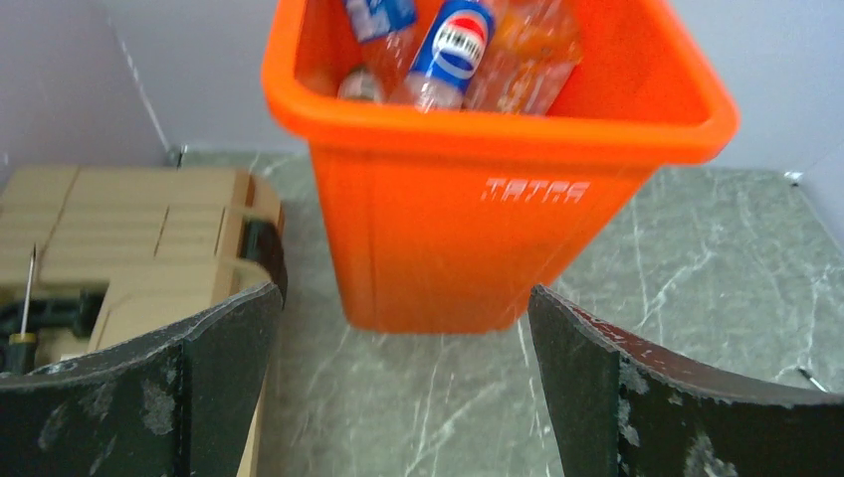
[INFO] the bottle at [432, 89] left/right of gripper: Right.
[INFO] the bin at [470, 198] left-right offset from the gripper axis: Right by 4.0 cm.
[INFO] the bottle at [432, 89] along-axis offset from the fingertips: 25.3 cm.
[INFO] the bin at [470, 198] along-axis distance ahead of gripper: 14.0 cm.
